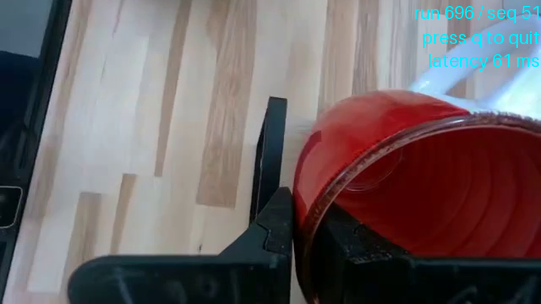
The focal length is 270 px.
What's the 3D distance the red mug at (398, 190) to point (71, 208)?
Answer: 12.8 inches.
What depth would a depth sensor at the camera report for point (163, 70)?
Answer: 13.0 inches.
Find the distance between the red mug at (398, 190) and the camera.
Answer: 5.7 inches.
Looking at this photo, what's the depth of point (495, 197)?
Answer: 4.4 inches.
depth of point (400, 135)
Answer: 2.8 inches.
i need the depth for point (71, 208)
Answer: 11.8 inches.
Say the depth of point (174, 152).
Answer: 12.4 inches.
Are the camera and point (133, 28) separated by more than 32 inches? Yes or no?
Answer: No.
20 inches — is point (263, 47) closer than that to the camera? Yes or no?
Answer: Yes.
